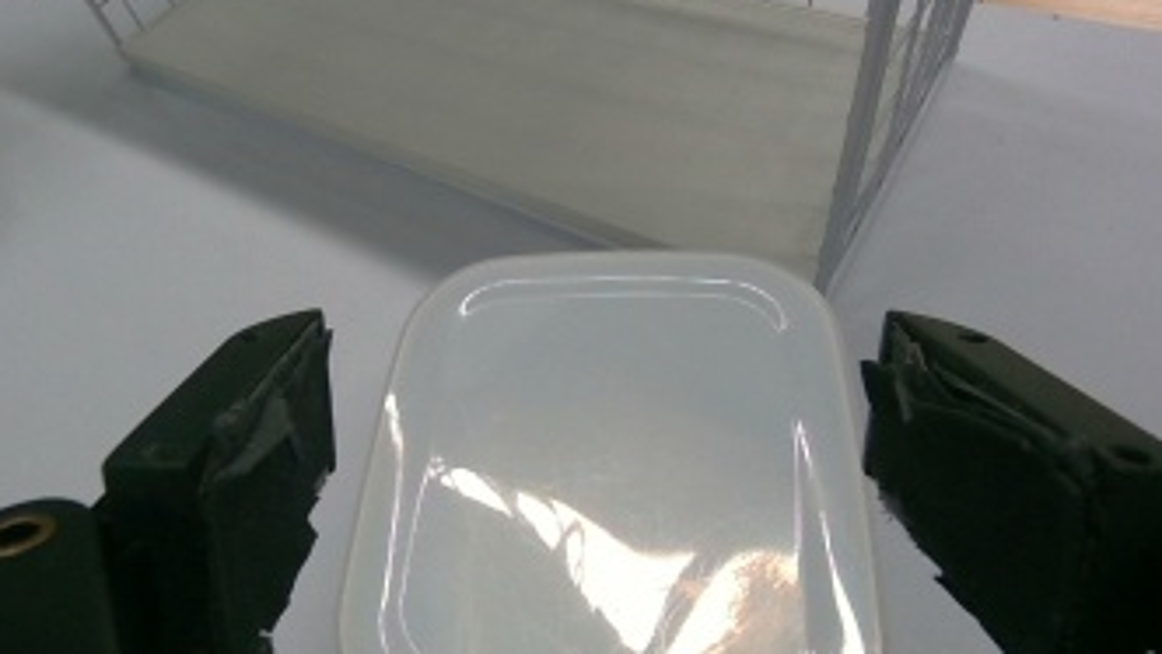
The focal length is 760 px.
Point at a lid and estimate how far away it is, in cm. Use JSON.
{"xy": [610, 582], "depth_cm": 16.0}
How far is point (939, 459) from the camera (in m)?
0.083
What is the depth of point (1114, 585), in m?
0.066
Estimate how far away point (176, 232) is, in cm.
34.4
